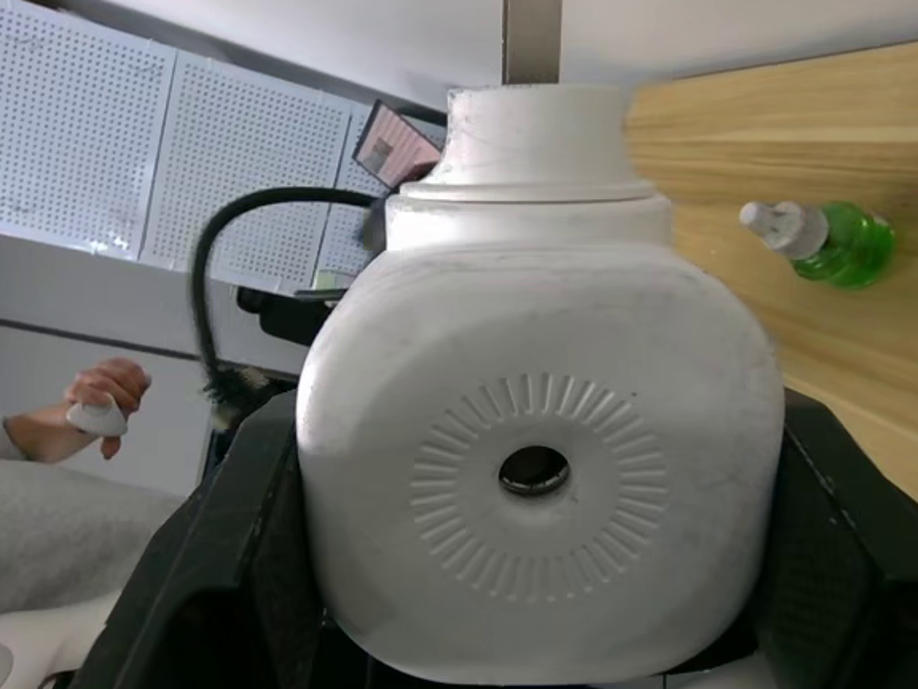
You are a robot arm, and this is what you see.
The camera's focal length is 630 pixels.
What's the depth to the bottle at column 839, row 246? I need it in inches. Answer: 12.7
Before I pick it up, is the bottle at column 839, row 246 wider than 3 inches? Answer: no
